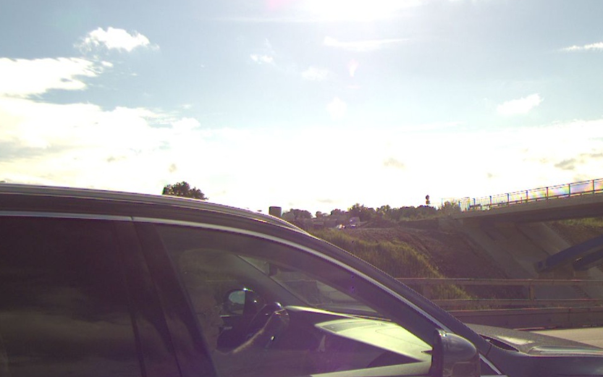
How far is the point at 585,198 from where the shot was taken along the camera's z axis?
48229 millimetres

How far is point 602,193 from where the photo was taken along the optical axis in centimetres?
4665

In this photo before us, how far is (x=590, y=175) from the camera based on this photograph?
47975 mm

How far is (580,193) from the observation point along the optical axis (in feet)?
160

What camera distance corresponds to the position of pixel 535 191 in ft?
176
